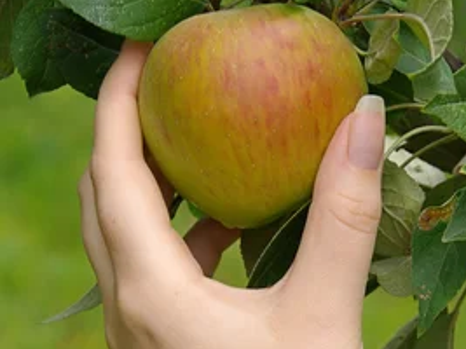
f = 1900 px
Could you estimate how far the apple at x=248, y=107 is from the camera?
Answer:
Roughly 63.8 cm.
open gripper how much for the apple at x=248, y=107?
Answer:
Just about 7.7 cm.
